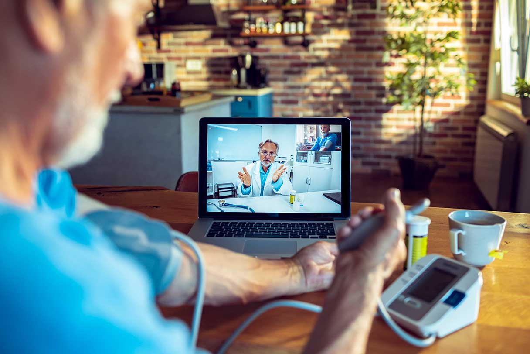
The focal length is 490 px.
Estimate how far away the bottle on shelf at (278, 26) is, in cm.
508.2
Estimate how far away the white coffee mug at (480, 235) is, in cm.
96.6
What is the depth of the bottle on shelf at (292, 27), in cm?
501.6
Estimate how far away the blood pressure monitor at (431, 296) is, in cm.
77.7
